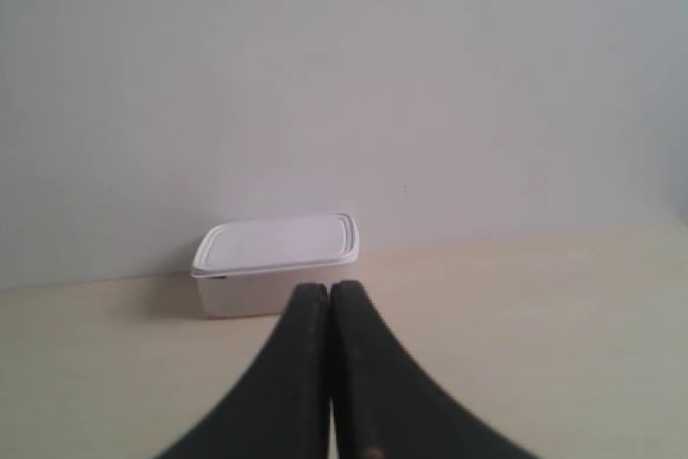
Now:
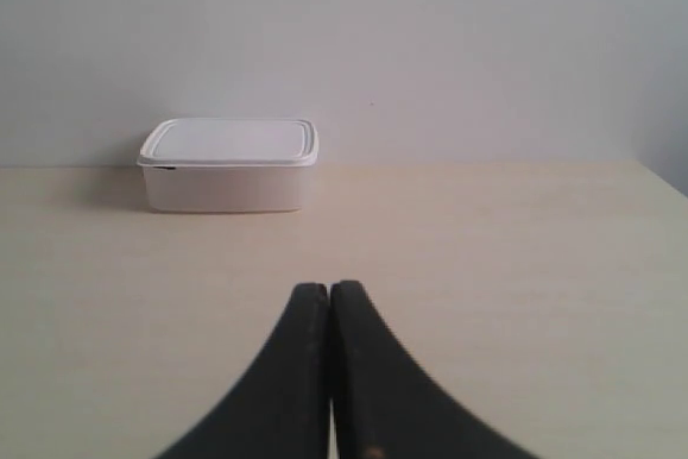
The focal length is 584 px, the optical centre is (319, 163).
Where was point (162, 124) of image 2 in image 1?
[210, 231]
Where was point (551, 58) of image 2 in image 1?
[575, 132]
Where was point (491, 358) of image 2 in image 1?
[548, 452]
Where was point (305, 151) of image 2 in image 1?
[347, 248]
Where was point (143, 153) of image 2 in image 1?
[195, 265]
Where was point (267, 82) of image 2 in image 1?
[305, 182]
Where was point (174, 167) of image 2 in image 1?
[225, 275]
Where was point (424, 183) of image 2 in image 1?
[466, 265]
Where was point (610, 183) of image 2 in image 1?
[652, 248]
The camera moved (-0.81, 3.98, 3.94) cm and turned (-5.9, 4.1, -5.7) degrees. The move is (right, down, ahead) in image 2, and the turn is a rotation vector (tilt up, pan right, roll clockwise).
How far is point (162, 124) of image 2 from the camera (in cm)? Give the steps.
In image 1: (210, 231)
Lens distortion: small
Corrected for the turn = (210, 231) rotated by (5.9, -4.1, 5.7) degrees = (164, 158)
Disparity in y = 158 - 124 = 34 px
Pixels from centre = 158 - 163 = -5 px
Depth = (focal length * move down - pixels from centre * move ahead) / disparity = (584 * 3.98 - (-5) * 3.94) / 34 = (2324.32 - (-19.7)) / 34 = 2344.02 / 34 = 68.9 cm
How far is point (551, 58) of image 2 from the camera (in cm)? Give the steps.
In image 1: (575, 132)
Lens distortion: small
Corrected for the turn = (575, 132) rotated by (5.9, -4.1, 5.7) degrees = (533, 96)
Disparity in y = 96 - 58 = 38 px
Pixels from centre = 96 - 163 = -67 px
Depth = (focal length * move down - pixels from centre * move ahead) / disparity = (584 * 3.98 - (-67) * 3.94) / 38 = (2324.32 - (-263.98)) / 38 = 2588.3 / 38 = 68.1 cm
